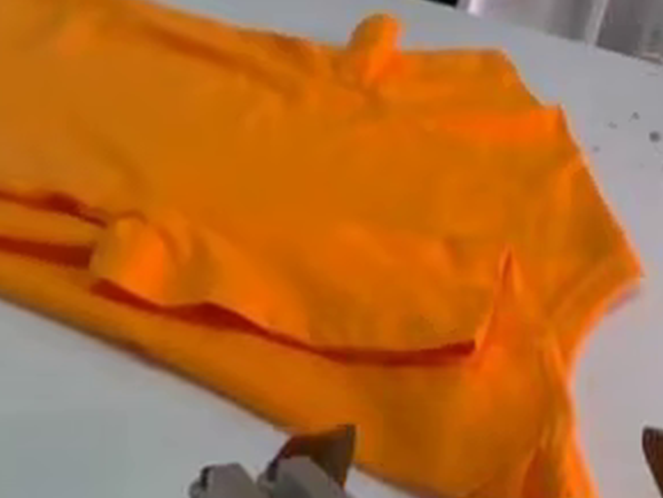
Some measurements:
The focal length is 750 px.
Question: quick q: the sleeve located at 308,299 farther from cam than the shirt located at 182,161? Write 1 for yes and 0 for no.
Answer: 0

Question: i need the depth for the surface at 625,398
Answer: about 0.290 metres

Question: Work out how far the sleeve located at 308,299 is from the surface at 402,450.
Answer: about 0.083 metres

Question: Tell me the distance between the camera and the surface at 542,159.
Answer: about 0.439 metres

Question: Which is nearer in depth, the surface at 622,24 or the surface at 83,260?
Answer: the surface at 83,260

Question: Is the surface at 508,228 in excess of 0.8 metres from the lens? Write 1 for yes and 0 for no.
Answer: 0

